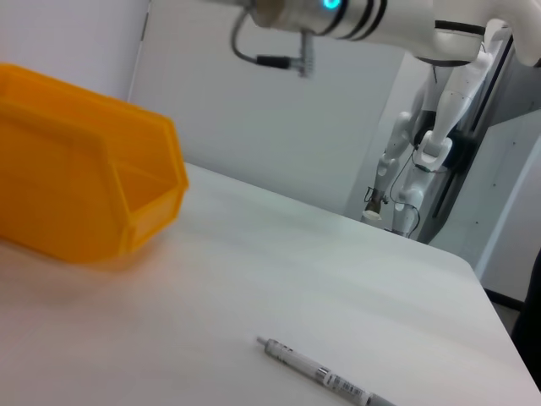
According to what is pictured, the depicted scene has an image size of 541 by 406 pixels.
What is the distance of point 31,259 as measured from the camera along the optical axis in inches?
16.92

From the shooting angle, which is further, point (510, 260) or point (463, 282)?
point (510, 260)

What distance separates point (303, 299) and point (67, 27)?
433 millimetres

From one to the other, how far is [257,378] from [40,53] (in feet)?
1.480

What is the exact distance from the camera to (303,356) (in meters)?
0.395

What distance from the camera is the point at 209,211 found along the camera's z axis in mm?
662

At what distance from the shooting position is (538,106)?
6.244 ft

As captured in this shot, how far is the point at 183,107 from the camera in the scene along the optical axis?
85.8cm

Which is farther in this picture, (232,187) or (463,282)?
(232,187)

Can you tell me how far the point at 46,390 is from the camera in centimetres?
30.1

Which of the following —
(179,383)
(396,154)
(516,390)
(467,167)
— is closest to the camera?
(179,383)

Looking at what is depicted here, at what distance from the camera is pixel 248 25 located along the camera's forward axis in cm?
80.9

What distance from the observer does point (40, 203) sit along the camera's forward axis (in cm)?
42.1

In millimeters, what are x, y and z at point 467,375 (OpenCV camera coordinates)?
(181, 153, 464)

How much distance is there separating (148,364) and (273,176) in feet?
1.779

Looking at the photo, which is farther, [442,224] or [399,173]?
[399,173]

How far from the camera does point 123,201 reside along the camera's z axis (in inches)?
15.72

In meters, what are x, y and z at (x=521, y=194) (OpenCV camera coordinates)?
(1.161, -0.050, 2.355)

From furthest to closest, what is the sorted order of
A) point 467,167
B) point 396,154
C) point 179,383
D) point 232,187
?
point 396,154 → point 467,167 → point 232,187 → point 179,383

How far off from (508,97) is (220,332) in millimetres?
1842

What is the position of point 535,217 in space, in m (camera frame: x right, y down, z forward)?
(1.237, 0.058, 2.378)

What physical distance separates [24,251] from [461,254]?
1.930 m

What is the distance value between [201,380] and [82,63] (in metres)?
0.506
